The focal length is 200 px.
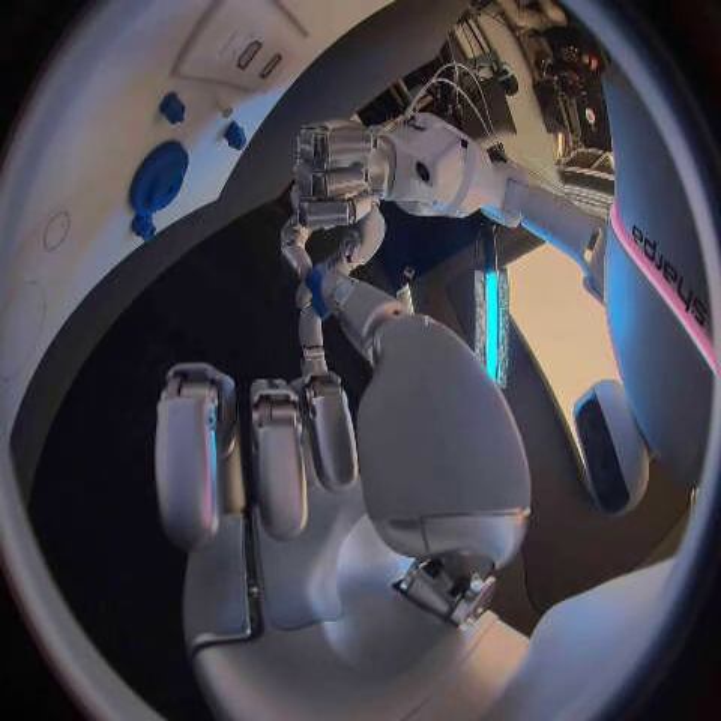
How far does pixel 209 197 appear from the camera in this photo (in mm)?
219

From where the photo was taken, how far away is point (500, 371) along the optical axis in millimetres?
617

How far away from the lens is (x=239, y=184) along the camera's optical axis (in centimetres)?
28.3

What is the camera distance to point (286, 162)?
0.380 metres

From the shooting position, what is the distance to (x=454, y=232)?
2.175 m

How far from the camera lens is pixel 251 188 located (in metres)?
0.345

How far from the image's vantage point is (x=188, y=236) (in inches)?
9.93

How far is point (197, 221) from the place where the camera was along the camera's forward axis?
0.247 m

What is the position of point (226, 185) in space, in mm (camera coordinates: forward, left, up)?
(242, 210, 225)

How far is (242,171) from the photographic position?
25.5 centimetres

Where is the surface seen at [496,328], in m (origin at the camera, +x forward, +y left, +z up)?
(0.613, -0.500, 0.087)

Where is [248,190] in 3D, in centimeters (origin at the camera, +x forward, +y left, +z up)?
(34.2, 23.0, 29.1)
